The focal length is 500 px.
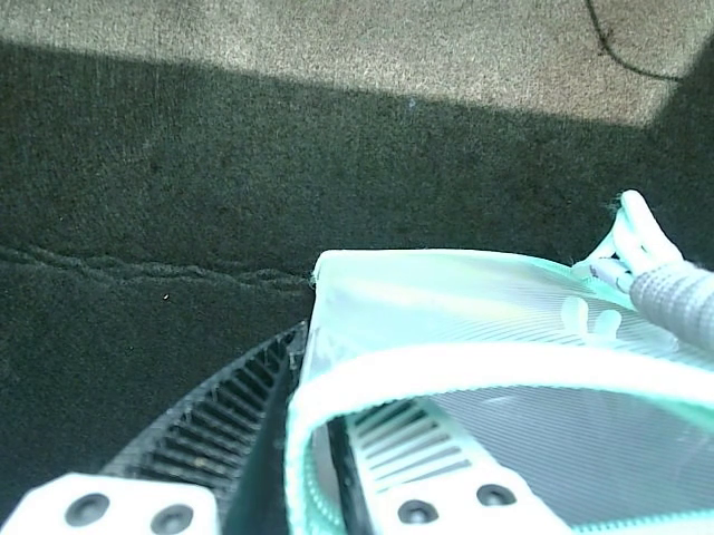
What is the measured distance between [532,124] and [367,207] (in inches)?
3.26

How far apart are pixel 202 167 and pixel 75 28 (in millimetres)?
83

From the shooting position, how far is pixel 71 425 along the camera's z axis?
0.844ft

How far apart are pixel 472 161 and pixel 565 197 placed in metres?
0.046

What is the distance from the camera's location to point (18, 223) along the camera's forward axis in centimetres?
24.1

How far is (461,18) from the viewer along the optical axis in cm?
22.1

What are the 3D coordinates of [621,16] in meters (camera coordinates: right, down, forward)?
(0.118, -0.106, 0.218)

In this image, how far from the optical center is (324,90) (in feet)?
0.749

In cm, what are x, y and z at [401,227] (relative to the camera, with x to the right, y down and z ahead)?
(2.4, -1.6, 23.6)

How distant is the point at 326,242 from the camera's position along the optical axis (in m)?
0.237

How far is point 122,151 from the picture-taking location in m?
0.234

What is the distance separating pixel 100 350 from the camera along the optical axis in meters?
0.249

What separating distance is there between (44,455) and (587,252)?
0.951ft

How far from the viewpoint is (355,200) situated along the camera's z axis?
23.4cm

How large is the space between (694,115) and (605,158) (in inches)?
1.69

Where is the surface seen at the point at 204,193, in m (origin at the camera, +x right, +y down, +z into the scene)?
(-0.067, -0.032, 0.235)

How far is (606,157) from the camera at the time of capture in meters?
0.230

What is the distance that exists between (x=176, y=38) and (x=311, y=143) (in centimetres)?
7.5
